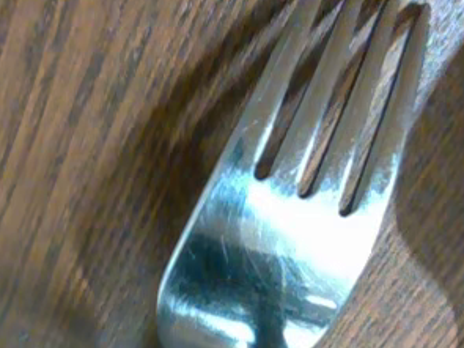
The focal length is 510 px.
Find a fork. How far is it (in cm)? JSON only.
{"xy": [272, 249], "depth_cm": 8.5}
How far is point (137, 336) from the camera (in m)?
0.097
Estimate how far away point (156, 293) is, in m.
0.094
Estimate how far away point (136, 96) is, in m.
0.082
